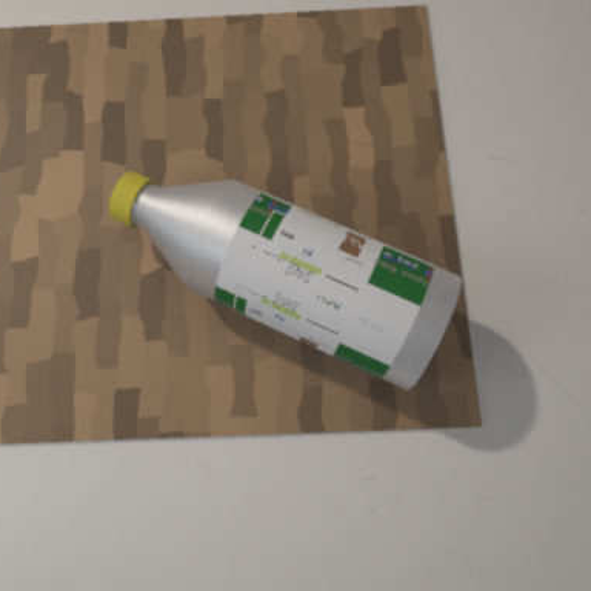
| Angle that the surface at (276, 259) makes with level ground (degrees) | 14 |
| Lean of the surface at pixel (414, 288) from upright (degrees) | 77 |
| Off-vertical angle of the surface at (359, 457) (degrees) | 90 |
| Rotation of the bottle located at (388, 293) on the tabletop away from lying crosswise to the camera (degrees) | 25 |
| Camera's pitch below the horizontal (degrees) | 74 |
